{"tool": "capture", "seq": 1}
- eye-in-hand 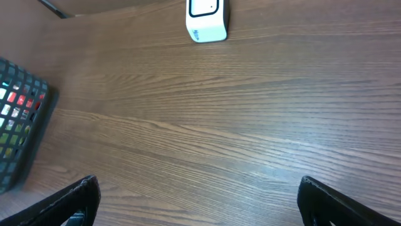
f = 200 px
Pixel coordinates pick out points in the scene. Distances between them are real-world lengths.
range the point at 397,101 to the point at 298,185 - 20.0 cm
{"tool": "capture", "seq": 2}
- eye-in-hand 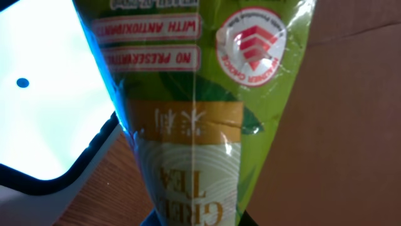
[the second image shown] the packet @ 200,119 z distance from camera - 5.2 cm
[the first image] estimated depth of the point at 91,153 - 52.9 cm
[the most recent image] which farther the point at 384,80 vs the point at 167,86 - The point at 384,80
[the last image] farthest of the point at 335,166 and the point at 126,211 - The point at 335,166
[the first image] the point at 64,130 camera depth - 60.0 cm
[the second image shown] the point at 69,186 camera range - 9.3 cm
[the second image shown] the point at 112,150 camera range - 20.4 cm
